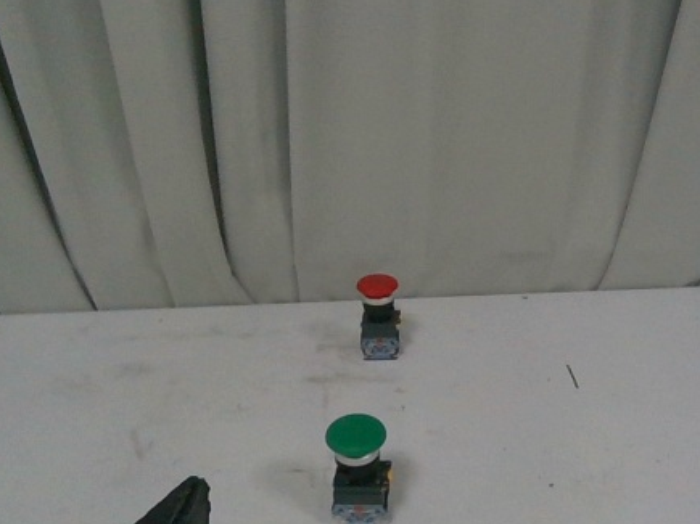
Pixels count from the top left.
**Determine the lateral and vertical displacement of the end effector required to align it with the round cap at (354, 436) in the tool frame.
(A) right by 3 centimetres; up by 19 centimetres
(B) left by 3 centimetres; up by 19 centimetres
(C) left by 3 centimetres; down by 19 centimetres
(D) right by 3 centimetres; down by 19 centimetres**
(C)

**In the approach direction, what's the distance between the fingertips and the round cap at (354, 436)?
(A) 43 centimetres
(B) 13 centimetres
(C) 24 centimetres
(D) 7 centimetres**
(C)

